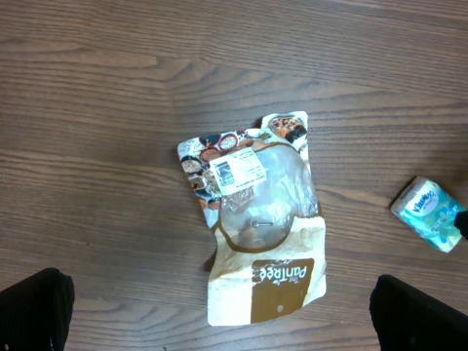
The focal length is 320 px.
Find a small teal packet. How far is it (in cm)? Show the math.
Location: (425, 206)
Edge pixels: (417, 232), (449, 194)
Span in pixels = sqrt((449 - 417)^2 + (232 - 194)^2) = 50 px
Physical span ≈ 5.5 cm
Distance from the camera = focal length * physical span / span in pixels = 320 * 5.5 / 50 = 35.2 cm
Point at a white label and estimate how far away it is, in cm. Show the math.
Location: (239, 171)
Edge pixels: (217, 179), (260, 162)
Span in pixels = sqrt((260 - 217)^2 + (179 - 162)^2) = 46 px
Physical span ≈ 4.8 cm
Distance from the camera = focal length * physical span / span in pixels = 320 * 4.8 / 46 = 33.4 cm
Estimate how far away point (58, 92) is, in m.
0.35
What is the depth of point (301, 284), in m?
0.34
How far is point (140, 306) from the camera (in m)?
0.37
